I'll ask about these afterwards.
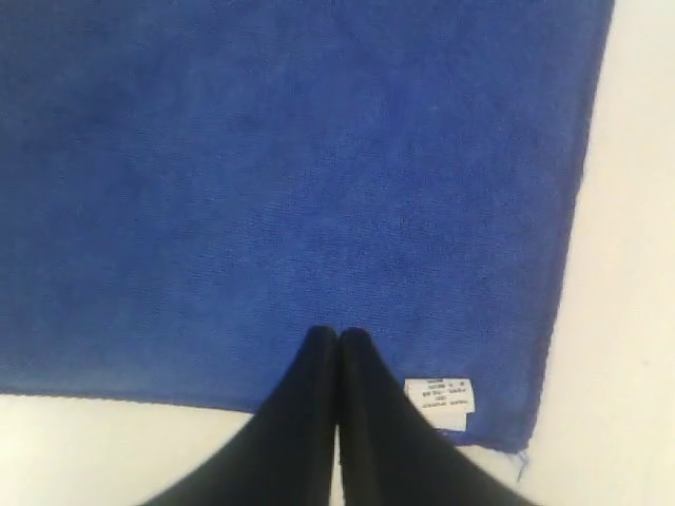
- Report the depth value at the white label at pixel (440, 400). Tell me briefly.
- Close to 217 millimeters.
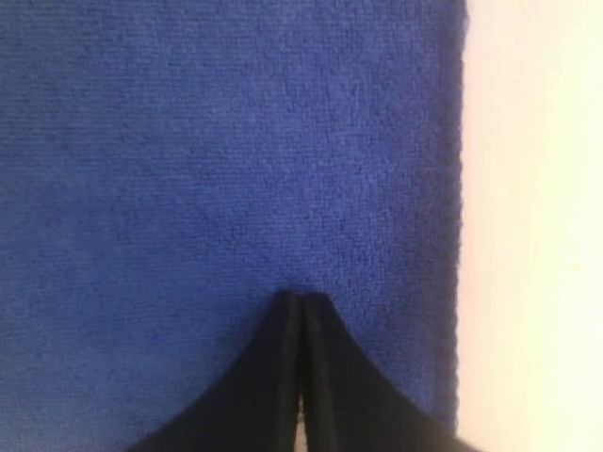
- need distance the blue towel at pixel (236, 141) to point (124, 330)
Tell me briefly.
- Somewhere around 54 millimeters.
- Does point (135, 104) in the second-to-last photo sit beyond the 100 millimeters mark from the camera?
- Yep
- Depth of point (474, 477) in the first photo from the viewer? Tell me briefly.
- Its depth is about 65 millimeters.
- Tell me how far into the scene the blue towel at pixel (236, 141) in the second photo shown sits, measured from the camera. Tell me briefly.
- The blue towel at pixel (236, 141) in the second photo shown sits about 108 millimeters away.
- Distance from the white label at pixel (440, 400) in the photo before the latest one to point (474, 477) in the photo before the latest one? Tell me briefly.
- Just about 159 millimeters.
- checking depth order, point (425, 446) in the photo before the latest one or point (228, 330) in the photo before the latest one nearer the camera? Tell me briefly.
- Point (425, 446) in the photo before the latest one is closer to the camera.
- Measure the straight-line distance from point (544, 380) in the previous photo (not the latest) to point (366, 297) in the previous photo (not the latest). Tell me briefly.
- Looks like 82 millimeters.
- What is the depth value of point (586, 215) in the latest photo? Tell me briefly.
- Looks like 128 millimeters.
